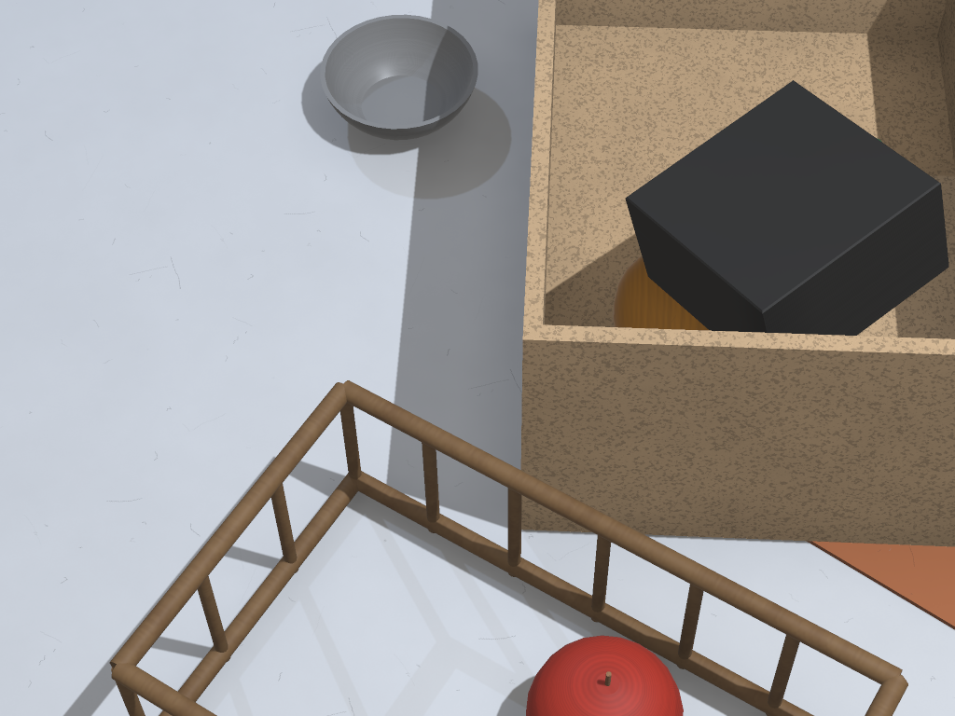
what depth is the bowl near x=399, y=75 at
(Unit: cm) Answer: 113.1 cm
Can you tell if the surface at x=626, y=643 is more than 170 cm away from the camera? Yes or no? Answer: no
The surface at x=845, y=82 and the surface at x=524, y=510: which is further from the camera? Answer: the surface at x=845, y=82
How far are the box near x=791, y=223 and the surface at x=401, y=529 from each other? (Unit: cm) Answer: 26.0 cm
